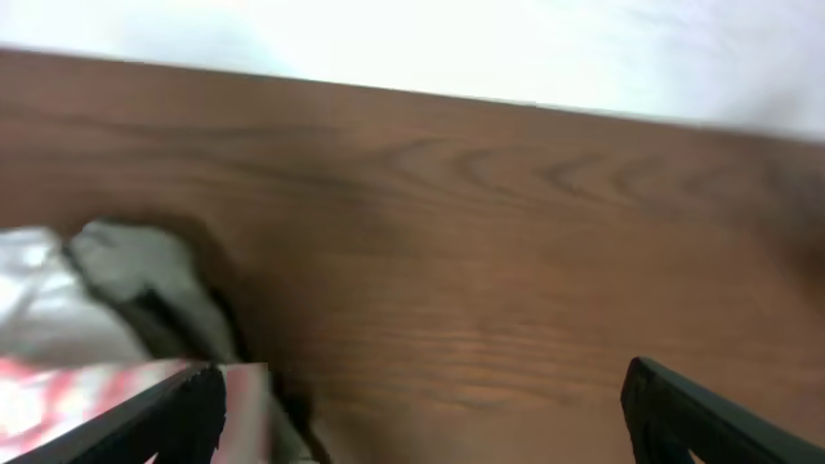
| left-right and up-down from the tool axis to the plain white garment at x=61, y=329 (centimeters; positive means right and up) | (-20.2, -8.1) |
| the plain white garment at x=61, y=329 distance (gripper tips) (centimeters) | 24.7 |
